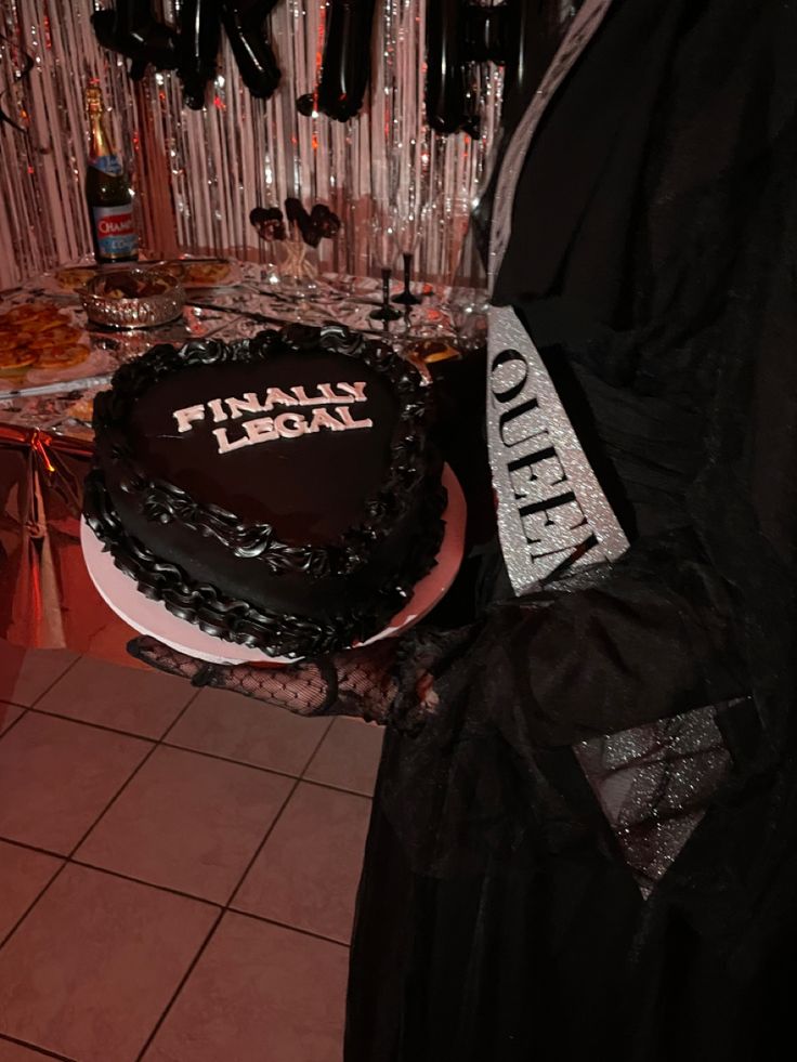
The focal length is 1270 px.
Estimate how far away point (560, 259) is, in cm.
119.1
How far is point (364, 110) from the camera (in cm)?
191.1
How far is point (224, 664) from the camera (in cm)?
128.2
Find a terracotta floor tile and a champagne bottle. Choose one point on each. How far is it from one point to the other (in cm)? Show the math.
Terracotta floor tile: at (187, 822), depth ≈ 203.2 cm
Champagne bottle: at (107, 191), depth ≈ 196.1 cm
Difference in the image plane ≈ 100.0 cm
Depth difference = 203.2 - 196.1 = 7.1 cm
Straight-line distance = √(difference in the image plane² + depth difference²) = √(100.0² + 7.1²) = 100.3 cm
